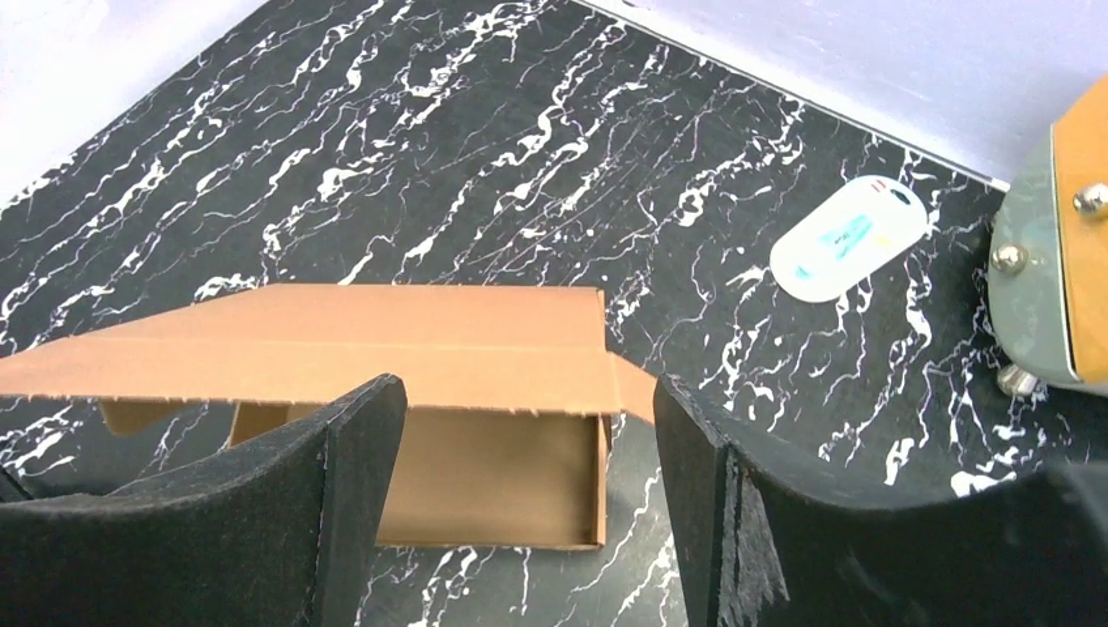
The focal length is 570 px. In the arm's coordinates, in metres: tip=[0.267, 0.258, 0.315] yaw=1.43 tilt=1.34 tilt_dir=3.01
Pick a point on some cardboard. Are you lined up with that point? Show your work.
Cardboard: at (518, 384)
Where the gripper would land if lowered straight down: (564, 523)
Error right in the picture ≈ -0.009 m
Error up in the picture ≈ 0.022 m
Picture right, in the arm's axes = (cos(yaw), sin(yaw)) = (cos(1.43), sin(1.43)) = (0.140, 0.990)
Picture up, in the arm's axes = (-sin(yaw), cos(yaw)) = (-0.990, 0.140)
Move = error right × picture right + error up × picture up = -0.009 × (0.140, 0.990) + 0.022 × (-0.990, 0.140) = (-0.023, -0.006) m
Goal = tip + move = (0.267, 0.258) + (-0.023, -0.006) = (0.244, 0.252) m
Length of the move = √((-0.023)² + (-0.006)²) = 0.024 m
Lined up (within 0.02 m)? 0.024 ≥ 0.02, so no
